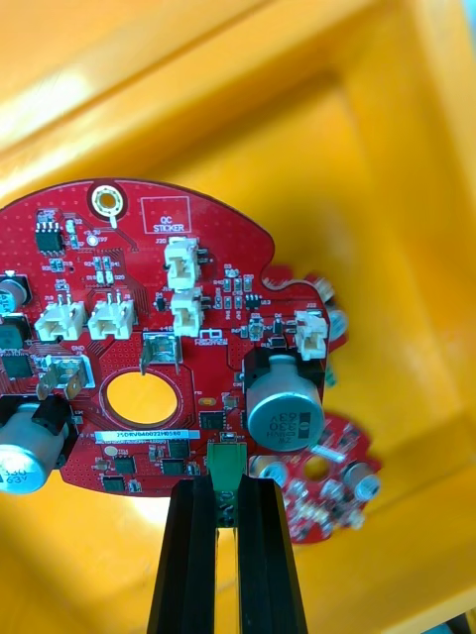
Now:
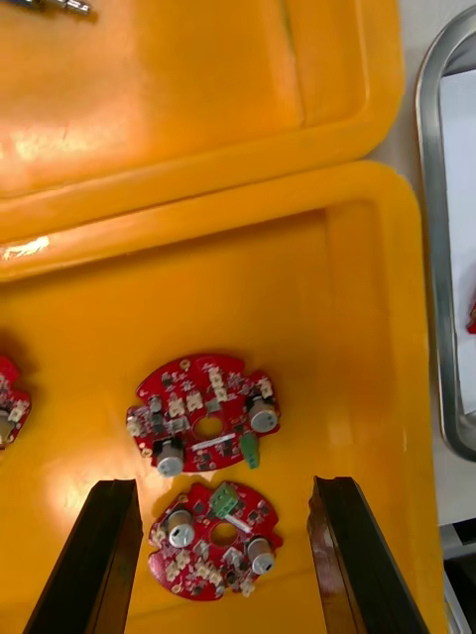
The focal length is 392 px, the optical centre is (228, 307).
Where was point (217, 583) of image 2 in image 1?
[323, 521]
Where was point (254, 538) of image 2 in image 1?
[350, 465]
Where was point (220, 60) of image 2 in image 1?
out of view
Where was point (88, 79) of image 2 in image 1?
out of view
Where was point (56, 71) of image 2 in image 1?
out of view
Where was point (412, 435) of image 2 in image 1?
out of view
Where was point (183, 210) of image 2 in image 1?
[179, 73]
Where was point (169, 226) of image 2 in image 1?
[167, 97]
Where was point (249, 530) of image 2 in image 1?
[342, 458]
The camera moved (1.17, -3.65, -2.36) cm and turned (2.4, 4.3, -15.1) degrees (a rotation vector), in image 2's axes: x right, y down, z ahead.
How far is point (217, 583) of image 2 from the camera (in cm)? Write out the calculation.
In image 1: (323, 521)
Lens distortion: too large to triangulate
Depth ≈ 27.6 cm
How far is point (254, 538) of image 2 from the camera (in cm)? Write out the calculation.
In image 1: (350, 465)
Lens distortion: small
Corrected for the turn = (350, 465) rotated by (-2.4, -4.3, 15.1) degrees = (274, 504)
Shift in y = 504 − 538 = -34 px
Pixels from centre = 504 − 307 = 197 px
Depth = (focal length × move down − pixels from centre × move ahead) / shift = (392 × (-3.65) − 197 × (-2.36)) / (-34) = (-1430.8 − (-464.92)) / (-34) = -965.88 / (-34) = 28.4 cm
